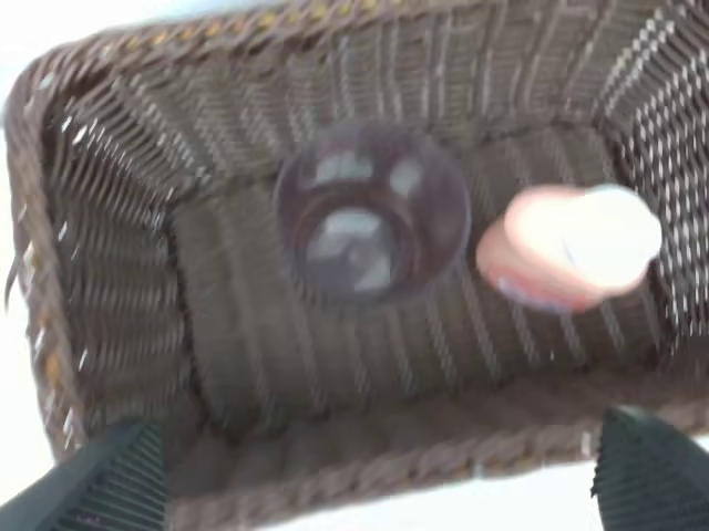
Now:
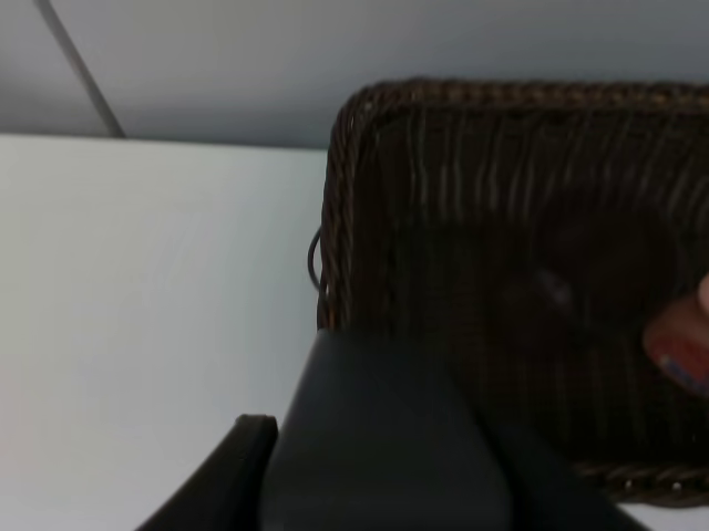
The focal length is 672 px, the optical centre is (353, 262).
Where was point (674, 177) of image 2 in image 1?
[476, 77]
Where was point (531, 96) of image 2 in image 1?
[259, 25]
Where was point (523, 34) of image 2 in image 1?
out of view
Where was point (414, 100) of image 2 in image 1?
[106, 59]
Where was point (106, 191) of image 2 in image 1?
out of view
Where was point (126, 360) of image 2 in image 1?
out of view
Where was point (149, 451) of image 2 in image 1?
out of view
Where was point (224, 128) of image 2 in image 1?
out of view
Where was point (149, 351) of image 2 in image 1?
out of view
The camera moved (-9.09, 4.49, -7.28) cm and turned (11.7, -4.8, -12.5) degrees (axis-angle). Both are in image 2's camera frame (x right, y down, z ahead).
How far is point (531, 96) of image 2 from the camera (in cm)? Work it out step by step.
In image 1: (259, 25)
Lens distortion: small
Corrected for the turn = (259, 25) rotated by (-11.7, 4.8, 12.5) degrees = (355, 163)
Shift in x = 355 − 531 = -176 px
Pixels from centre = 355 − 353 = 2 px
Depth = (focal length × move right − pixels from centre × move ahead) / shift = (672 × (-9.09) − 2 × (-7.28)) / (-176) = (-6108.48 − (-14.56)) / (-176) = -6093.92 / (-176) = 34.6 cm
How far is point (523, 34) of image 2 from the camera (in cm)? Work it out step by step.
In image 1: out of view, so can't triangulate
Estimated depth ≈ 38.6 cm
